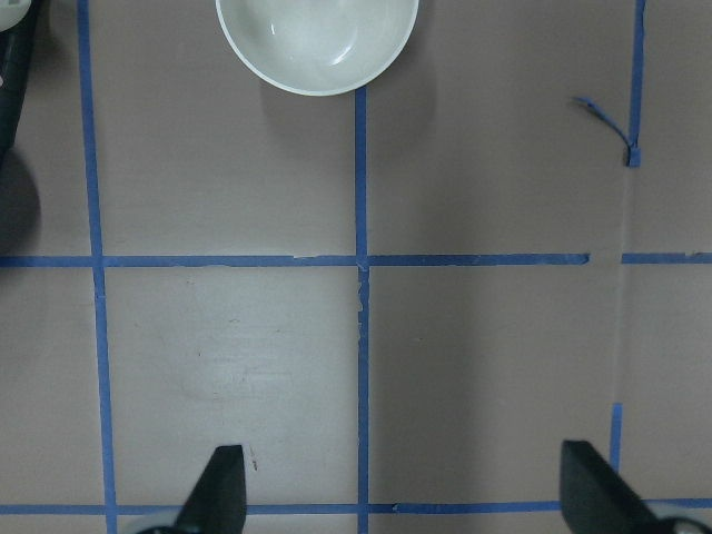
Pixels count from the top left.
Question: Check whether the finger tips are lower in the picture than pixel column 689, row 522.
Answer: No.

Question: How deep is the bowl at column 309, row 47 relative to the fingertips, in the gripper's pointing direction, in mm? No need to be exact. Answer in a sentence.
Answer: In the pointing direction, the distance still to close between the jaws and the bowl at column 309, row 47 is 299 mm.

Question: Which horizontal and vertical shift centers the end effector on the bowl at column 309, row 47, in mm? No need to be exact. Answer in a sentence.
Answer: Aligning the claw with the bowl at column 309, row 47 in the gripper frame takes 56 mm to the left and 212 mm up.

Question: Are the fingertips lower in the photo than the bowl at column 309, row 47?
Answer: Yes.

